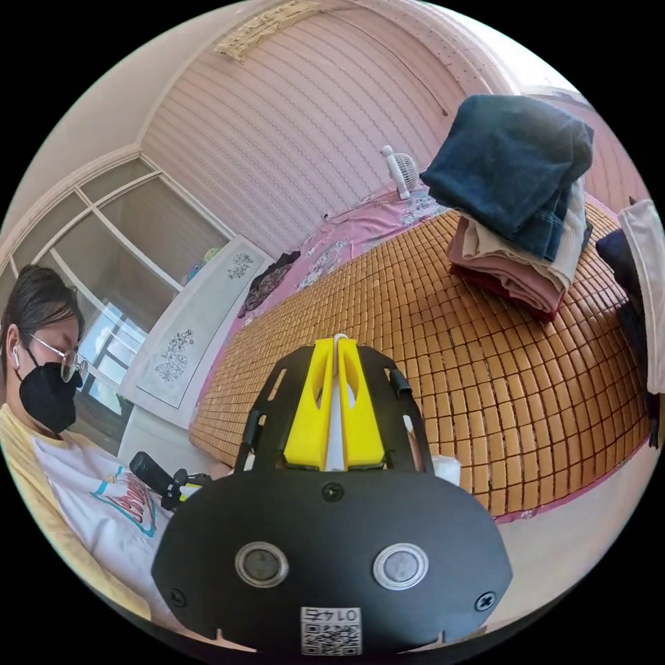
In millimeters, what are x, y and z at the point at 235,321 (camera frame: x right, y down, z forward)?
(-755, -143, 1396)

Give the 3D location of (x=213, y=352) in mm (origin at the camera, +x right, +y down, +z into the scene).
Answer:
(-845, 88, 1217)

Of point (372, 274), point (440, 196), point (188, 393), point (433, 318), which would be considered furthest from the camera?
point (188, 393)

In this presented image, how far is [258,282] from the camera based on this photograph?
4.666 ft

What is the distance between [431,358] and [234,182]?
2013 millimetres

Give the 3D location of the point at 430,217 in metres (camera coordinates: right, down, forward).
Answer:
(0.346, -0.436, 0.566)

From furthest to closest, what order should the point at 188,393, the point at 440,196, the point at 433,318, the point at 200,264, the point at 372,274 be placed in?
1. the point at 200,264
2. the point at 188,393
3. the point at 372,274
4. the point at 433,318
5. the point at 440,196

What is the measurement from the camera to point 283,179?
1.256 meters

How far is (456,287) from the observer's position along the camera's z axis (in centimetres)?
36.0

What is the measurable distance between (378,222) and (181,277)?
69.18 inches

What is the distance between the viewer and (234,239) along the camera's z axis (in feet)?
5.241

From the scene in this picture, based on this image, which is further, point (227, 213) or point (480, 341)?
point (227, 213)

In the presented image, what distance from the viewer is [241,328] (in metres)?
1.197

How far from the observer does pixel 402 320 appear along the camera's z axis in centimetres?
40.6

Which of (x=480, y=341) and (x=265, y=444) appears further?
(x=480, y=341)

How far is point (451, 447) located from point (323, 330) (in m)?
0.447

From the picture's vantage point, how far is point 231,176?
3.997 feet

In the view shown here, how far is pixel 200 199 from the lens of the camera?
1.355 meters

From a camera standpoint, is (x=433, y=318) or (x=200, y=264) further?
(x=200, y=264)

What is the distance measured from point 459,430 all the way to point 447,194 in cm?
35.7

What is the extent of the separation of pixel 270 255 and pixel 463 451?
2.119m

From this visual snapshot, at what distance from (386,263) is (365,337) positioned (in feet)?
0.911

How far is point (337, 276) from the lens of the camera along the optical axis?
0.723 metres
